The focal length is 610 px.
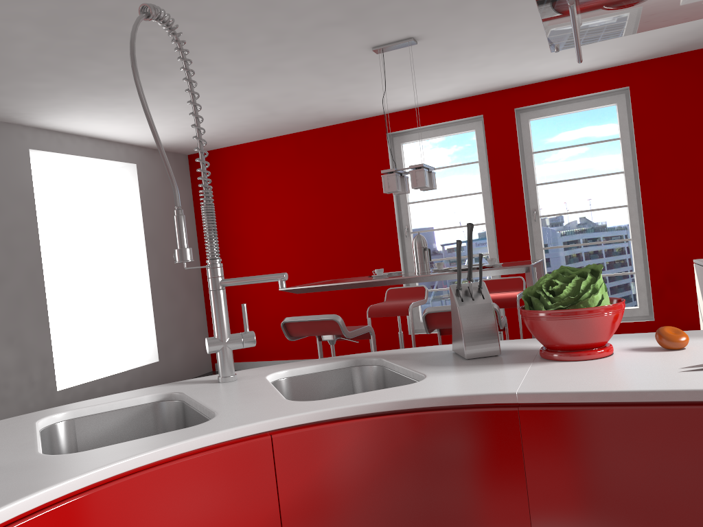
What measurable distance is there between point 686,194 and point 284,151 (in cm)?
399

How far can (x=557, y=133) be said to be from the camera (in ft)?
19.0

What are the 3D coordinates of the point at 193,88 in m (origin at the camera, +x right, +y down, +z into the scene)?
(-0.40, -0.44, 1.53)

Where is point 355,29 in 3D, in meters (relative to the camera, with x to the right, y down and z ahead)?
(0.02, -1.49, 3.88)

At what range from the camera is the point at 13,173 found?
5074 mm

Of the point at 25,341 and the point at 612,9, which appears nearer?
the point at 612,9

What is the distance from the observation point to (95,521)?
92 cm

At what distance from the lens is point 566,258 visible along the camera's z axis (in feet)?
19.1

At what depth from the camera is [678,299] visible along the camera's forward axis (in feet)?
17.6

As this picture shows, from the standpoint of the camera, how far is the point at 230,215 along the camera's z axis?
23.2 ft

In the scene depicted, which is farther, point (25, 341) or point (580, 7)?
point (25, 341)

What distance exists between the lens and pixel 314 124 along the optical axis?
21.0ft

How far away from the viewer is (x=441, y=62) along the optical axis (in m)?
4.77

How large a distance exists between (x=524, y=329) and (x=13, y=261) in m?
4.58

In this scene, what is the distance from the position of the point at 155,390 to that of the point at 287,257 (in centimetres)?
531

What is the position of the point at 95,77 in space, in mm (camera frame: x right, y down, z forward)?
(-1774, -1290, 4213)

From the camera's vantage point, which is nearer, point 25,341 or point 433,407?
point 433,407

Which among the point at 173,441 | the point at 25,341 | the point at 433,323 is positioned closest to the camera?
the point at 173,441

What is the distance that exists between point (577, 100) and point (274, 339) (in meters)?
4.03

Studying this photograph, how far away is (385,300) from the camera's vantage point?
5.38 meters

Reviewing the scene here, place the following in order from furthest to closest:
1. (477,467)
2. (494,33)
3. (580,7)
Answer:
(494,33), (580,7), (477,467)

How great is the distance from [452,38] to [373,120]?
2.17m

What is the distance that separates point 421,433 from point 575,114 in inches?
207
